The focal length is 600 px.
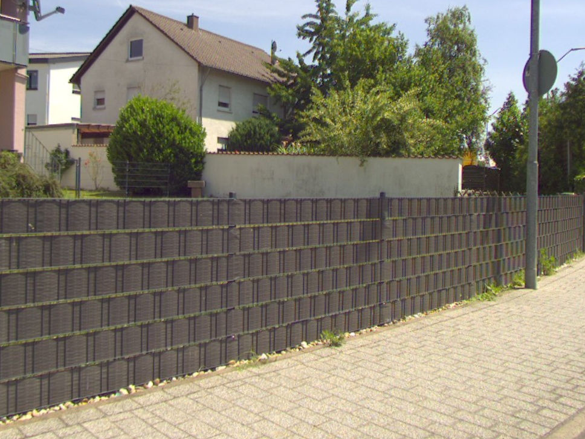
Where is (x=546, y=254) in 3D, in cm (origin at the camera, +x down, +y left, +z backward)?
(50, -385, -975)

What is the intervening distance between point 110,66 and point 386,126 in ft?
68.8

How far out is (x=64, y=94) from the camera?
42.0 meters

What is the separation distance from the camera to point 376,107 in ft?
62.2

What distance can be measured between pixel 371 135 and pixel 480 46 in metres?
19.7

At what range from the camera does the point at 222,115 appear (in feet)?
107

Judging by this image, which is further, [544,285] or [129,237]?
[544,285]

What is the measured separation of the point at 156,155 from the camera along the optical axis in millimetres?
21418

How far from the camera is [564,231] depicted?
10922 millimetres

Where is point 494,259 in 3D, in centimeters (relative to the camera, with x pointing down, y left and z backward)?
(51, -270, -856)

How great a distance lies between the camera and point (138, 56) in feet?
108

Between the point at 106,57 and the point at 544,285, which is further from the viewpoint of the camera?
the point at 106,57

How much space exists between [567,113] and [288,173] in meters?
9.99

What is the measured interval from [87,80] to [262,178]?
19142 millimetres

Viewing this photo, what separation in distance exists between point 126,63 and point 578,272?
94.6 feet

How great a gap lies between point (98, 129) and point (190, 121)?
6403 mm

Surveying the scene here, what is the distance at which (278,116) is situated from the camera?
37343mm

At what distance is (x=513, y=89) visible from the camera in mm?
32020

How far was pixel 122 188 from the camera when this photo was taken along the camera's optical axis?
22.3m

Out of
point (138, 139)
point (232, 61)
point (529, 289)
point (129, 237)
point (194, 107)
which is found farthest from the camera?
point (232, 61)

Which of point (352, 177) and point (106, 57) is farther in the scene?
point (106, 57)

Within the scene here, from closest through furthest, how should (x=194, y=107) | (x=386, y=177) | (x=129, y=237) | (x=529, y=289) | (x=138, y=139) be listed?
(x=129, y=237), (x=529, y=289), (x=386, y=177), (x=138, y=139), (x=194, y=107)

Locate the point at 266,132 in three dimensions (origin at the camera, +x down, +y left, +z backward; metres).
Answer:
(-4.51, 1.48, -32.32)
